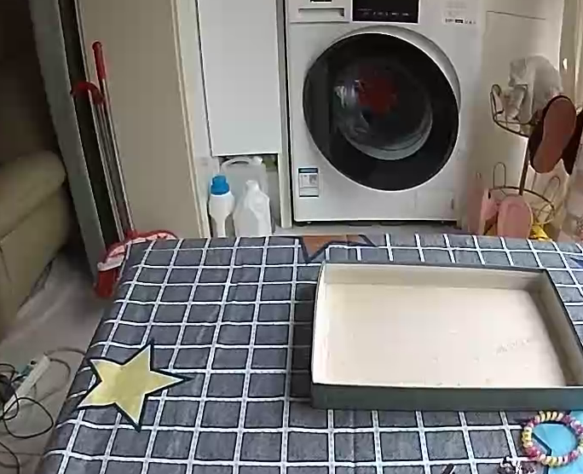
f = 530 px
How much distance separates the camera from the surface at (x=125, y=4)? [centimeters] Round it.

About 120 centimeters.

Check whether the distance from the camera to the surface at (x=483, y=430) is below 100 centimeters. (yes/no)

Yes.

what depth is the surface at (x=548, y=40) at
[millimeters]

About 1569 millimeters.

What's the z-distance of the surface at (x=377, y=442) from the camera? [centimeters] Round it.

About 45 centimeters.

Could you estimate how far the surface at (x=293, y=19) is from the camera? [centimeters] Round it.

About 150 centimeters.

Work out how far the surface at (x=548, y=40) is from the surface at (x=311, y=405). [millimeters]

About 1617 millimeters.

